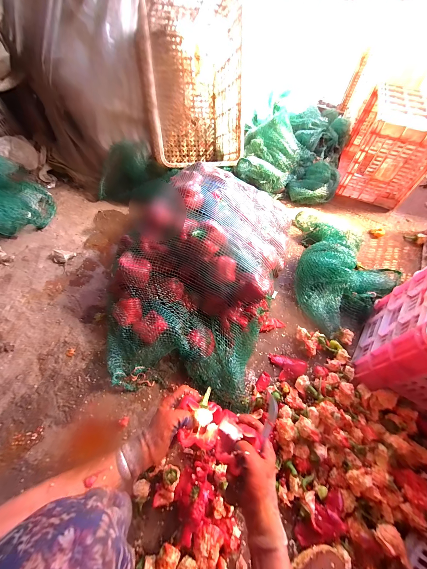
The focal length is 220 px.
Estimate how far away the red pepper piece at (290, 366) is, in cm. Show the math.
Opposite edges: (269, 361), (307, 365)
Actual size ≈ 11.0 cm
Apparent size = √((307 − 269)² + (365 − 361)²) = 38 px
Distance = focal length × actual size ÷ apparent size = 220 × 11.0 ÷ 38 = 63.7 cm
